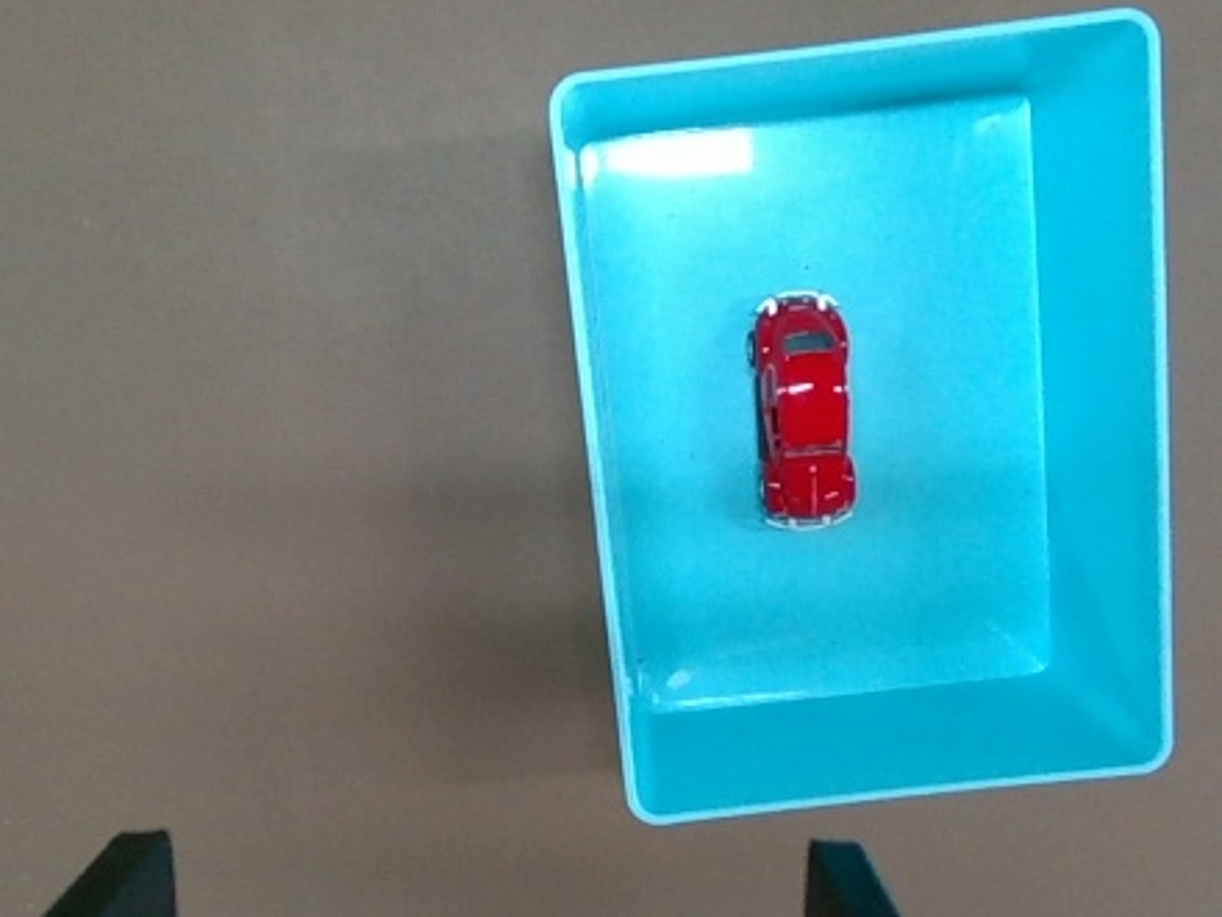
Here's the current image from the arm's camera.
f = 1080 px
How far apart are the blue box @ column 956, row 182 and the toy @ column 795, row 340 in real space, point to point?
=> Approximately 11.6 centimeters.
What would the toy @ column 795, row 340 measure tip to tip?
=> Approximately 11.3 centimeters.
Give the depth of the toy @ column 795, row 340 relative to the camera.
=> Approximately 50.6 centimeters.
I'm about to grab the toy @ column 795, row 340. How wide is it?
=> Approximately 4.2 centimeters.
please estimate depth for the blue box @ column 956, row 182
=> Approximately 52.2 centimeters.
